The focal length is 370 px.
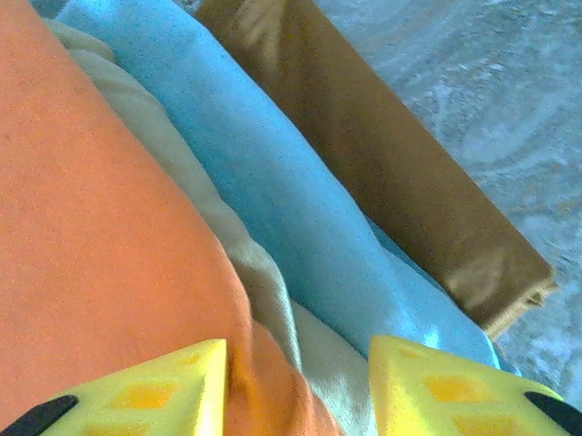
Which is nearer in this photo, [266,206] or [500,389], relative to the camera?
[500,389]

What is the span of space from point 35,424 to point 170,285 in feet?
0.183

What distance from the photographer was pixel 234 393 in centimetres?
9.3

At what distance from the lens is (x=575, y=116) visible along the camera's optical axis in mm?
192

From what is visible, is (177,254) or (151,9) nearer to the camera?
(177,254)

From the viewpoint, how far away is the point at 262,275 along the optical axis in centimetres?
12.4

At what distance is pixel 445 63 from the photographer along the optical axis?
0.214m

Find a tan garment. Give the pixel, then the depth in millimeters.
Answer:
(372, 169), 200 millimeters

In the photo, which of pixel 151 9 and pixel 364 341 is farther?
pixel 151 9

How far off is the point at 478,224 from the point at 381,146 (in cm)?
6.3

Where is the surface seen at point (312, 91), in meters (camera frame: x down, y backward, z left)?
(-0.074, -0.216, -0.012)

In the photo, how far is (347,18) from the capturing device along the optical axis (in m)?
0.235

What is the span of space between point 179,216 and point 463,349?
10.9cm

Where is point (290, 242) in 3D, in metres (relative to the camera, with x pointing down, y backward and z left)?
(0.010, -0.153, 0.000)

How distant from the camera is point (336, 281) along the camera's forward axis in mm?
140

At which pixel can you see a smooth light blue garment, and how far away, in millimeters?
(276,188), 156 millimeters

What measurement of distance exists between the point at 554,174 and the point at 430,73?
88mm

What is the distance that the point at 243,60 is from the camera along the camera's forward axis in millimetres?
221

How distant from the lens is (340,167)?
0.210 metres
